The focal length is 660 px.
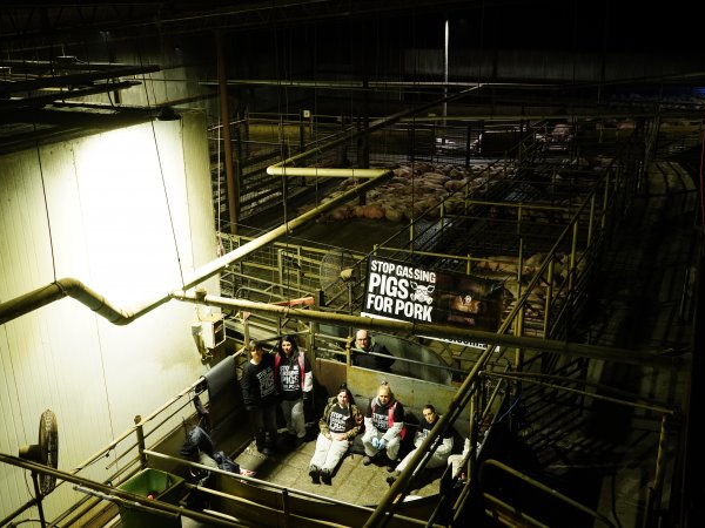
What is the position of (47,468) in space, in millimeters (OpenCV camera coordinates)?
(-3394, 2282, 7392)

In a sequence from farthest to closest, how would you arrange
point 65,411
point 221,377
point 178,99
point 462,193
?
point 178,99
point 462,193
point 221,377
point 65,411

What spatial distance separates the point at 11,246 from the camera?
8856 mm

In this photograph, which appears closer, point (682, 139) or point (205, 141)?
point (205, 141)

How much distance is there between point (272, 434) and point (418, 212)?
10849mm

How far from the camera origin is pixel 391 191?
956 inches

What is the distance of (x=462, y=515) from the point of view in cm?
782

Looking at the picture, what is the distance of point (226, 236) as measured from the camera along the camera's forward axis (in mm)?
16165

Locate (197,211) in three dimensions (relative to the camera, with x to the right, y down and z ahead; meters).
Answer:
(-2.89, -0.98, 12.43)

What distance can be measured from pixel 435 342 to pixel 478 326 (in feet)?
16.1

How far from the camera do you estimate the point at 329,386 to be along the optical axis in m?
12.8

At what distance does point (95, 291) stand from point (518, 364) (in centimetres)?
632

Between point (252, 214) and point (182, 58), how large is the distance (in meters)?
8.53

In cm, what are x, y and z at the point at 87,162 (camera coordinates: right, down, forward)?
(-392, -150, 982)

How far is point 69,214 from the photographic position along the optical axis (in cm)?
960

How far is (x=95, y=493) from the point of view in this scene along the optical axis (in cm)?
768

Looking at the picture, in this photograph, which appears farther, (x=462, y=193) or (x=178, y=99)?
(x=178, y=99)

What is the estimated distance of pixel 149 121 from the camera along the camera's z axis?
10.7 metres

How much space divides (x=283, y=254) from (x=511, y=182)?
717cm

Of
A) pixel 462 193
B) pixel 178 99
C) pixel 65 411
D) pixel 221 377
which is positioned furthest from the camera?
pixel 178 99

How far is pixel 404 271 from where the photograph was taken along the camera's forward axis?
869 cm

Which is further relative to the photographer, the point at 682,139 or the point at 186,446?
the point at 682,139

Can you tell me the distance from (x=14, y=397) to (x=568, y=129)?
21.4m
